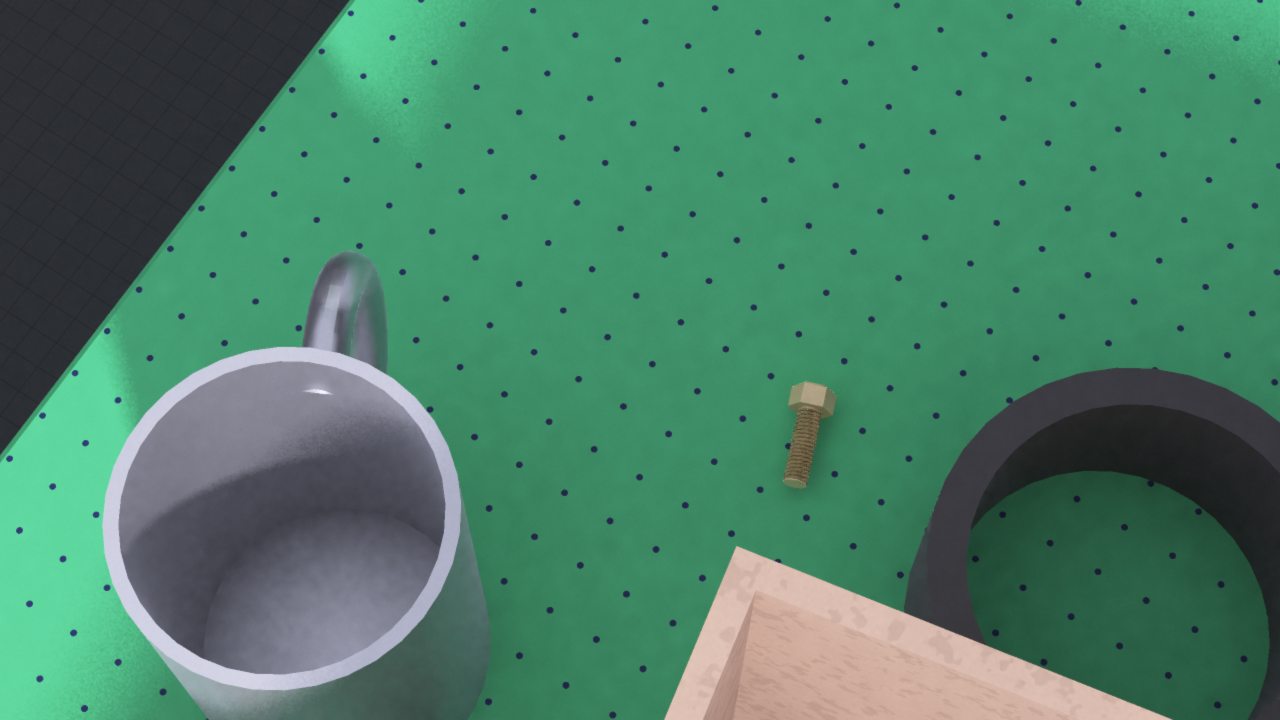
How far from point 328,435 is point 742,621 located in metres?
0.197

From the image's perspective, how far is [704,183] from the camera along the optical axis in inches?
24.21

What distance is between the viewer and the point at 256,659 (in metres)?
0.569

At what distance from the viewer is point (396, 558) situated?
22.74 inches

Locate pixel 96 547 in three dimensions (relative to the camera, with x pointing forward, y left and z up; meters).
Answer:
(0.583, 0.127, -0.044)

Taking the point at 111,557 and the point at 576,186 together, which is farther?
the point at 576,186

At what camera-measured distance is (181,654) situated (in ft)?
1.532

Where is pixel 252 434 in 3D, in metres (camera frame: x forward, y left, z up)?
(0.521, 0.081, -0.016)

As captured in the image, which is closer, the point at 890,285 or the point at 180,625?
the point at 180,625

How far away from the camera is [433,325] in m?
0.602

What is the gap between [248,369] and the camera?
488 millimetres

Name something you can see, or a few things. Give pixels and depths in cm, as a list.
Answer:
- mug [302, 530]: 58.0 cm

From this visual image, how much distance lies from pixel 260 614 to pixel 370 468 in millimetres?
51

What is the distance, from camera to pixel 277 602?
57.4 cm

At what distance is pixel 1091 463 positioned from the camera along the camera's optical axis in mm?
584

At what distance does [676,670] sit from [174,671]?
0.428ft

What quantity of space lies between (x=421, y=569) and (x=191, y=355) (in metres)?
0.079

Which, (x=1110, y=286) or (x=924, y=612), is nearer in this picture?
(x=924, y=612)
